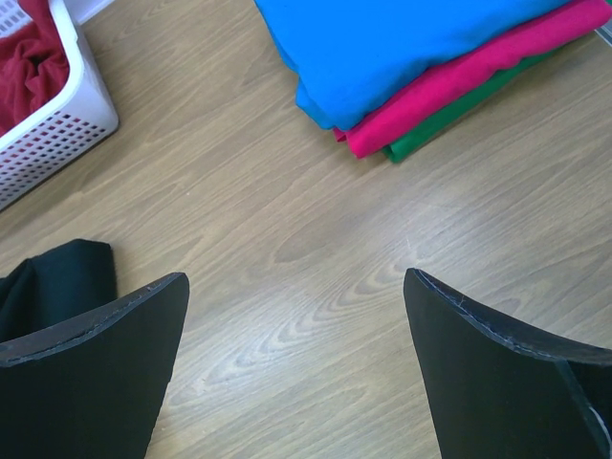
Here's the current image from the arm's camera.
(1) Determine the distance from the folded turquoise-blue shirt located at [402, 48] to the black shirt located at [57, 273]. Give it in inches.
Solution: Roughly 15.2 inches.
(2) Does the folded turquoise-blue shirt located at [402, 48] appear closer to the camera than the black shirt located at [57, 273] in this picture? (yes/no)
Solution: Yes.
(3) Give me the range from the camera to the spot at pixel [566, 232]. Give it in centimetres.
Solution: That's 31.6 centimetres.
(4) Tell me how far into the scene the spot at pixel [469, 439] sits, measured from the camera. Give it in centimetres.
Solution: Around 9.2 centimetres.
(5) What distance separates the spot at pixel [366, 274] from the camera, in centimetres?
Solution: Maybe 35.1 centimetres.
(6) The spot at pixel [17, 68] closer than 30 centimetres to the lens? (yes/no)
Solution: No.
